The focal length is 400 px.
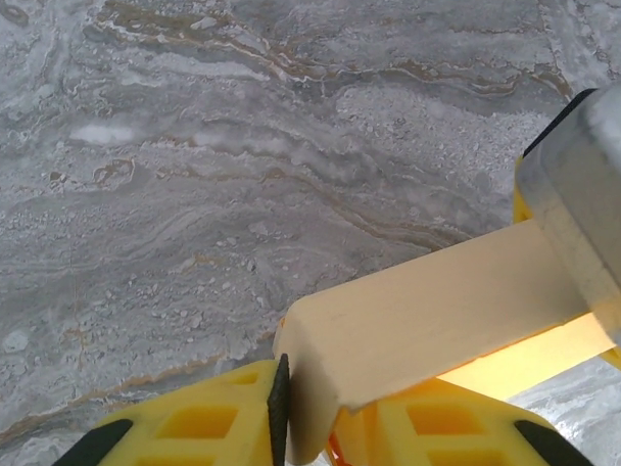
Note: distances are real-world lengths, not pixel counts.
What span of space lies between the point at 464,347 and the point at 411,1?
10.85 inches

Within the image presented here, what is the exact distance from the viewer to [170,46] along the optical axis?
24.8 centimetres

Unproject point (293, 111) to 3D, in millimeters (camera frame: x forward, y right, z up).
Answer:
(243, -10, 73)

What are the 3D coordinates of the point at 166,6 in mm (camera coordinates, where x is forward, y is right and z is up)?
(257, -93, 146)

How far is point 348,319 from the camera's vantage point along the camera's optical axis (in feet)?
0.298

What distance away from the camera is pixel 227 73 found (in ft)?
0.809

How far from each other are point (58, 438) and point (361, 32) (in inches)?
11.20

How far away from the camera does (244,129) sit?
0.236 m

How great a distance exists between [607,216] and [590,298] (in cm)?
2.0

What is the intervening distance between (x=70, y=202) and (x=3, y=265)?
0.043m

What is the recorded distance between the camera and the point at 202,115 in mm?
236

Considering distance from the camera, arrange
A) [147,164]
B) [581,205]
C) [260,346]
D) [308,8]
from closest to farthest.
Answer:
[581,205], [260,346], [147,164], [308,8]

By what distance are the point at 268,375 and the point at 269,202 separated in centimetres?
15.1

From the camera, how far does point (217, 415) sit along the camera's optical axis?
0.233 ft

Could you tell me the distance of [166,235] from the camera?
0.695 ft

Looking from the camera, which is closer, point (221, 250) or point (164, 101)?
point (221, 250)

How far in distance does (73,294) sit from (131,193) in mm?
59

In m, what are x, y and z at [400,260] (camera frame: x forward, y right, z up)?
(0.221, 0.050, -0.015)

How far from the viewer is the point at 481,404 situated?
2.62 inches

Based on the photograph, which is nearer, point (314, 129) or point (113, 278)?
point (113, 278)

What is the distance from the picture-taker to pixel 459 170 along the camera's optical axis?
24.3 cm

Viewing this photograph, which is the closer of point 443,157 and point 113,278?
point 113,278

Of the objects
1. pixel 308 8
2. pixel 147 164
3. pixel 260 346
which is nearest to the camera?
pixel 260 346
